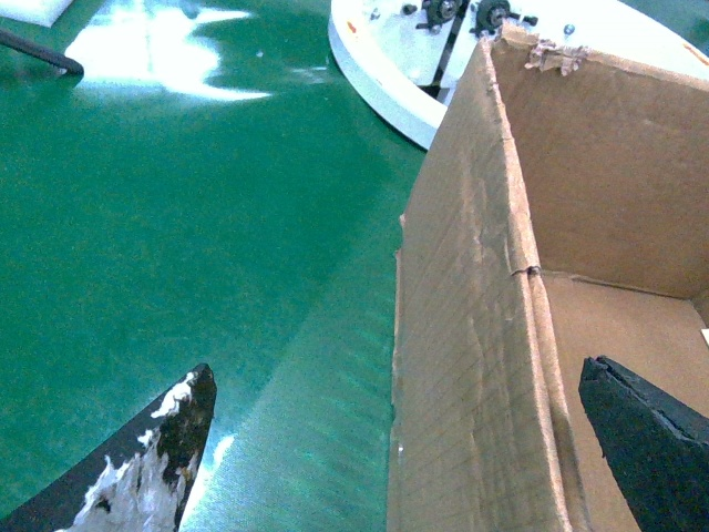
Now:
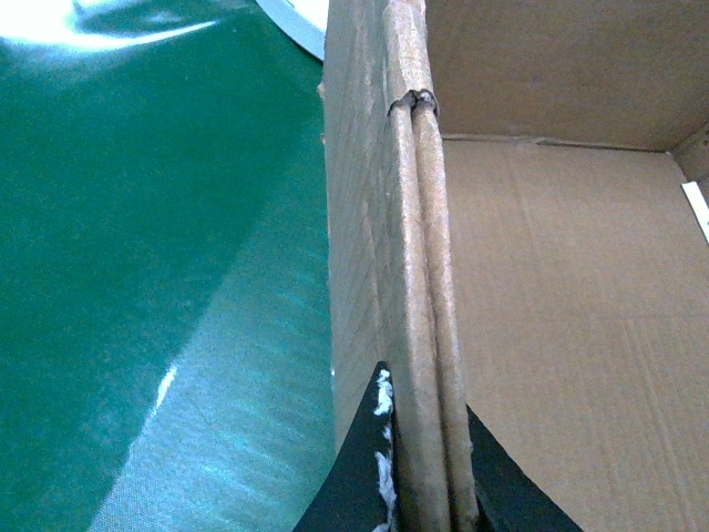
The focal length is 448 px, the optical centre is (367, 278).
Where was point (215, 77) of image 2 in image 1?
[307, 136]
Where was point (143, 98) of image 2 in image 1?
[245, 147]
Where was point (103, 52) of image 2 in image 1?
[221, 103]
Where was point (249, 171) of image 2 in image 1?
[330, 222]
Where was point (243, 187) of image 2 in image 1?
[324, 236]
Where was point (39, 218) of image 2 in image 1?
[152, 239]
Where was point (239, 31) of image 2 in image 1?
[330, 100]
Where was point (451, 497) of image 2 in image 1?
on the gripper
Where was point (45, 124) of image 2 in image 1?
[164, 160]
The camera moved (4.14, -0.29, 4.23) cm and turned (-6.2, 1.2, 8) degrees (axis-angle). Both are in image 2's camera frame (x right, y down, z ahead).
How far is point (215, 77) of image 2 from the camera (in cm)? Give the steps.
Same point in image 1: (307, 136)
Lens distortion: small
With the camera's turn undone = (307, 136) rotated by (6.2, -1.2, -8) degrees = (271, 91)
Parallax in x = 271 − 215 = 56 px
Pixels from centre = 271 − 367 = -96 px
Depth = (focal length × move right − pixels from centre × move ahead) / parallax = (448 × 4.14 − (-96) × 4.23) / 56 = (1854.72 − (-406.08)) / 56 = 2260.8 / 56 = 40.4 cm
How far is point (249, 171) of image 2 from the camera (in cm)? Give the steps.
Same point in image 1: (330, 222)
Lens distortion: small
With the camera's turn undone = (330, 222) rotated by (6.2, -1.2, -8) degrees = (309, 178)
Parallax in x = 309 − 249 = 60 px
Pixels from centre = 309 − 367 = -58 px
Depth = (focal length × move right − pixels from centre × move ahead) / parallax = (448 × 4.14 − (-58) × 4.23) / 60 = (1854.72 − (-245.34)) / 60 = 2100.06 / 60 = 35.0 cm
